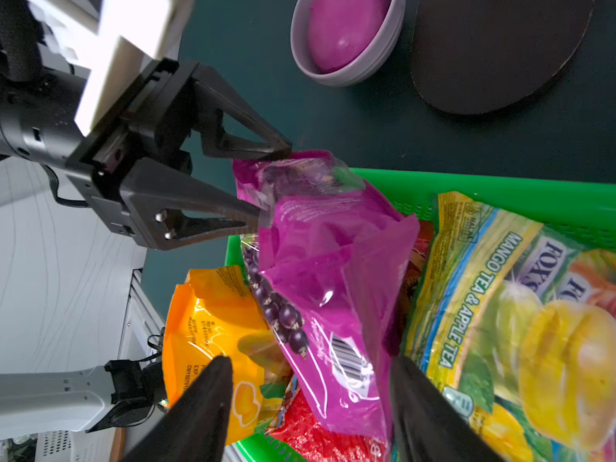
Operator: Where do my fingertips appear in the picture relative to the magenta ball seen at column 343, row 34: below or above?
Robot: Below
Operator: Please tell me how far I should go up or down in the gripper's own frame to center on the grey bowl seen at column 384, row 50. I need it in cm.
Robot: 11.6 centimeters up
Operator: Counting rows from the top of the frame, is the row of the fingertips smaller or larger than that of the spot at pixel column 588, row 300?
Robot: Larger
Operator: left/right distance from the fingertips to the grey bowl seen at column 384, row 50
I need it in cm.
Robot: 7.4 centimeters right
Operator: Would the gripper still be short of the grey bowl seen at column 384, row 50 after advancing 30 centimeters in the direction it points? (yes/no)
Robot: No
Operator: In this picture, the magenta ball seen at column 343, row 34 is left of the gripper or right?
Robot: Right
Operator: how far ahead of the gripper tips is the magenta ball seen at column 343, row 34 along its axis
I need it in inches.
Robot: 9.1 inches
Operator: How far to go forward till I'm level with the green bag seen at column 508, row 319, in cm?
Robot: 3.6 centimeters
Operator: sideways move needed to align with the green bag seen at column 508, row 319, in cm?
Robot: 10.2 centimeters right
